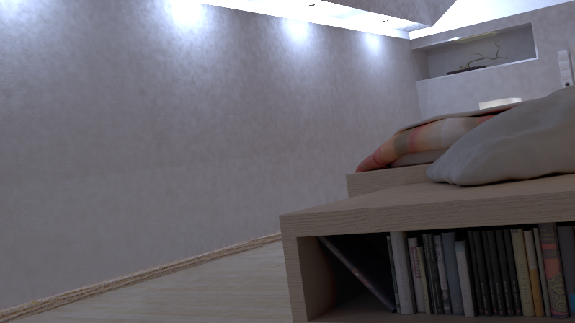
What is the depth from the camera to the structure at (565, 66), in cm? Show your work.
Edges: (563, 50), (568, 86)
True span parallel to the image plane ≈ 26.8 cm
Span in the image = √((568 − 563)² + (86 − 50)²) = 36 px
Focal length ≈ 640 px
Depth = focal length × true span ÷ span in the image = 640 × 26.8 ÷ 36 = 476.4 cm
